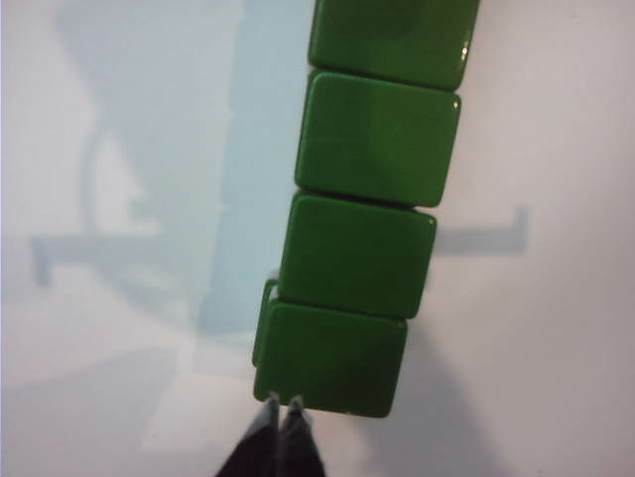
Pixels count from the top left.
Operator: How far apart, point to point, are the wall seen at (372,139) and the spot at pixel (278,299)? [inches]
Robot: 2.2 inches
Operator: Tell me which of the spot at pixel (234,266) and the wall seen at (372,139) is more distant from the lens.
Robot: The spot at pixel (234,266)
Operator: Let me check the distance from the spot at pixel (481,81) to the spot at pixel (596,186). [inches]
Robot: 2.5 inches
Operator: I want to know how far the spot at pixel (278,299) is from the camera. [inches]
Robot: 5.4 inches
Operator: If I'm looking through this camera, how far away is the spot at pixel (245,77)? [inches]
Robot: 6.5 inches
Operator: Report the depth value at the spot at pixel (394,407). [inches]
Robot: 7.5 inches
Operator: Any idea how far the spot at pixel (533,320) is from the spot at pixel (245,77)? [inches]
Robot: 5.9 inches
